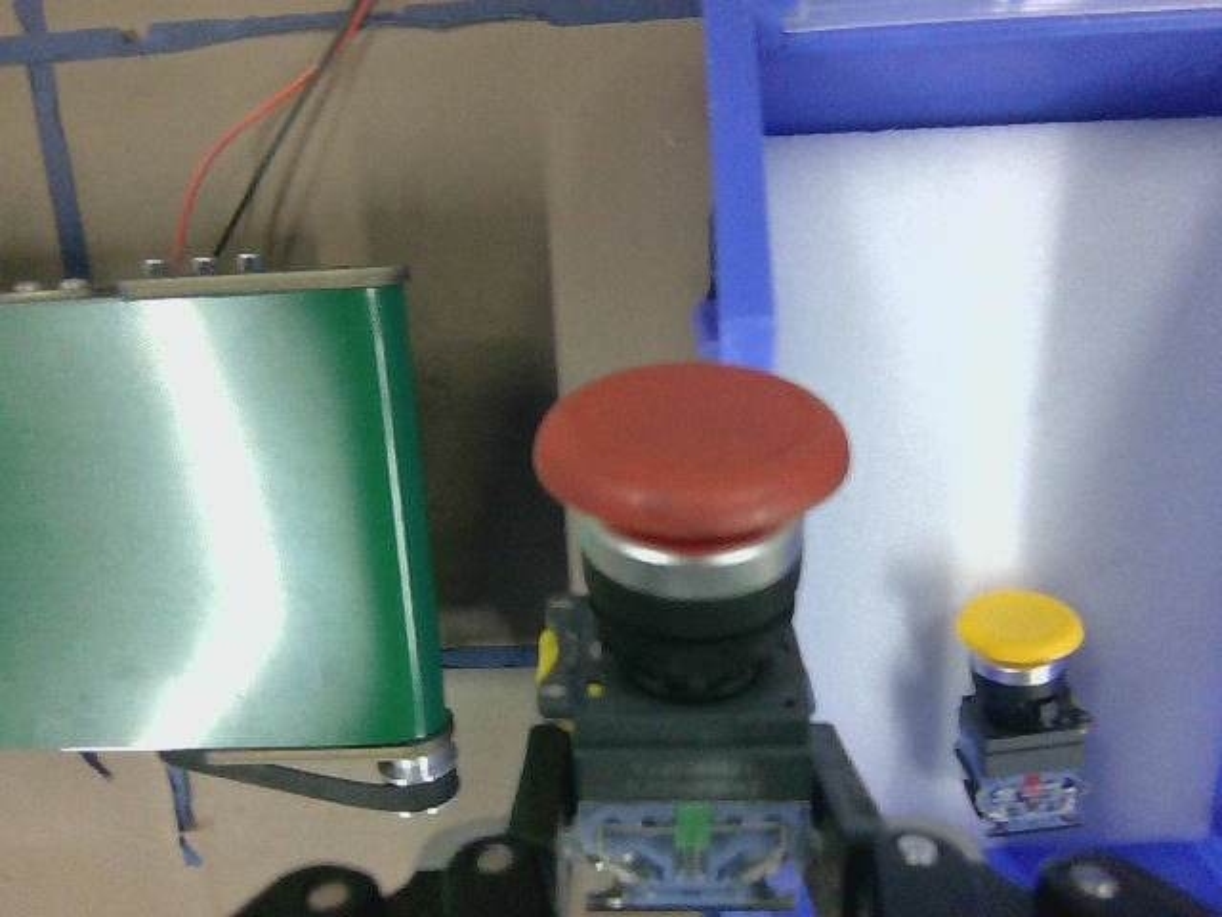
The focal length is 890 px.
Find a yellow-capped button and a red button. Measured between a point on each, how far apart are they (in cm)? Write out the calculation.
Yellow-capped button: at (1016, 629), depth ≈ 28.8 cm
Red button: at (694, 453), depth ≈ 12.7 cm
Offset in the image plane ≈ 13.2 cm
Depth offset = 28.8 − 12.7 = 16.1 cm
Total distance = √(offset in the image plane² + depth offset²) = √(13.2² + 16.1²) = 20.8 cm
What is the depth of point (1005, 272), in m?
0.28
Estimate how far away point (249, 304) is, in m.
0.26
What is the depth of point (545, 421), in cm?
13.8
